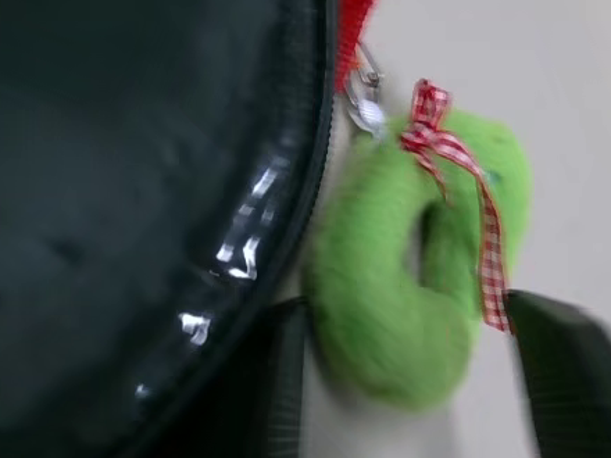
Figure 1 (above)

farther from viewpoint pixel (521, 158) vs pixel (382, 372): Pixel (521, 158)
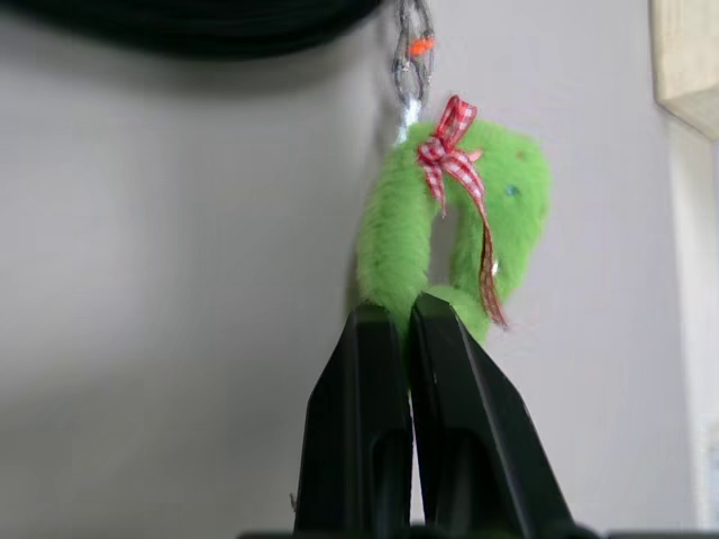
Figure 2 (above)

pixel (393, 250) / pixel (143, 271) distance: 53 mm
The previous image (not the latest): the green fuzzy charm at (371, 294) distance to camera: 93 mm
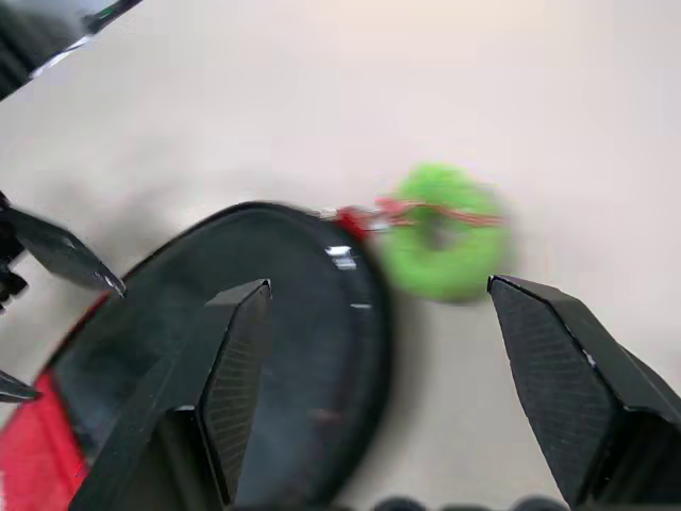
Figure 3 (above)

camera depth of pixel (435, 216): 203 mm
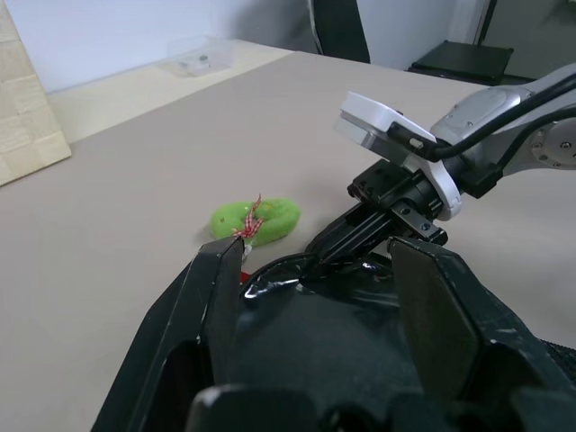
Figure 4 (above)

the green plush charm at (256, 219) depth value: 314 mm
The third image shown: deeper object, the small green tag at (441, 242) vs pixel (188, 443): The small green tag at (441, 242)
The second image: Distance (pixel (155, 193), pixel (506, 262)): 95 mm
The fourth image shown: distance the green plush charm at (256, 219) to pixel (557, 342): 236 mm
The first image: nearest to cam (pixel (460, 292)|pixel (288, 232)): Pixel (288, 232)
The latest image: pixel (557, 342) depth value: 238 mm
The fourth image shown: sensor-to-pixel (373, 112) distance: 215 mm
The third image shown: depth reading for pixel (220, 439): 66 mm
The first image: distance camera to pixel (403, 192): 106 mm
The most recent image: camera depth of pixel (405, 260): 97 mm
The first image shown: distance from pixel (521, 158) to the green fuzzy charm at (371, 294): 58 mm
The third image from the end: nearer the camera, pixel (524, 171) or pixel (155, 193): Pixel (155, 193)
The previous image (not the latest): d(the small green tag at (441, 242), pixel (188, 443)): 153 mm
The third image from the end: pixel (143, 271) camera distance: 94 mm
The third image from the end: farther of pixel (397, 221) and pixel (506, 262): Pixel (506, 262)
